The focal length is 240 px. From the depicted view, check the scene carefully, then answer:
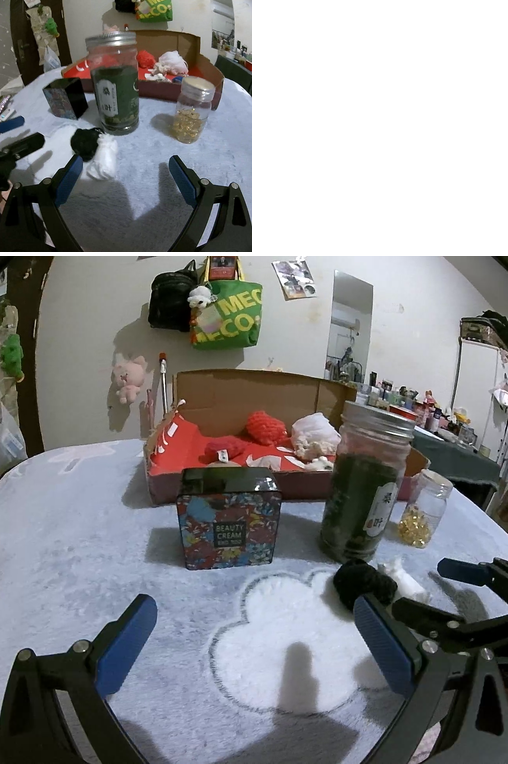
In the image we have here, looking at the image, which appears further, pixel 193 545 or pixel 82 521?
pixel 82 521

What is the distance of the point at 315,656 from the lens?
12.0 centimetres

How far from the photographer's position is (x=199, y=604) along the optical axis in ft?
0.484

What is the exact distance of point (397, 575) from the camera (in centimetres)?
14.8

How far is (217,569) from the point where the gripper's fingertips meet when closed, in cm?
5.7

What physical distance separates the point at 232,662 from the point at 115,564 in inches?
4.75

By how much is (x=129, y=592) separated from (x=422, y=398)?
2.074 meters

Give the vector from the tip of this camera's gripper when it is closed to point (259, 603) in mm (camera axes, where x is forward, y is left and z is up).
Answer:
(25, -4, -19)

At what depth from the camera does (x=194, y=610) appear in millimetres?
143

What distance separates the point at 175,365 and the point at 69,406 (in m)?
0.674

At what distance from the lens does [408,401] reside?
120.2 cm

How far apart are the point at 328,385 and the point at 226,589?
1.500 ft

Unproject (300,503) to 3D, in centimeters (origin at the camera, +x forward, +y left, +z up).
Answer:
(26.4, -5.2, 0.7)

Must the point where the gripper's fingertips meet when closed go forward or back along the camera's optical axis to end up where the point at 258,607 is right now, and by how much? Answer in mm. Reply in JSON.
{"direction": "forward", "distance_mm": 22}

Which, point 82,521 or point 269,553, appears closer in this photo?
point 269,553

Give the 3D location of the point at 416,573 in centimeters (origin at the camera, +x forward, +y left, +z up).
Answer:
(18.1, -15.2, -5.7)

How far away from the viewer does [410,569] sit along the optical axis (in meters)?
0.186

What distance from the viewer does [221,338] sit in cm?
89.0

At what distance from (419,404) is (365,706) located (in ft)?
5.025

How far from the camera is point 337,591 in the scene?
0.538ft

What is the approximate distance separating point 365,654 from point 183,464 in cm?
28.1

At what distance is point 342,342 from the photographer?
3.668 feet

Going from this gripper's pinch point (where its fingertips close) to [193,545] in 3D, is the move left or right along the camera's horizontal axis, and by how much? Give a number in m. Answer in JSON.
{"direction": "left", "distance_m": 0.042}

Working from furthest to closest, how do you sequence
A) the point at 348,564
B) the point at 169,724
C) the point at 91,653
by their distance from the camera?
the point at 348,564, the point at 169,724, the point at 91,653

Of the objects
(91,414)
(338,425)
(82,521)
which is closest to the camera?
(82,521)

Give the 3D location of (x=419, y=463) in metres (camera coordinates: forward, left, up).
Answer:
(0.279, -0.236, 0.071)
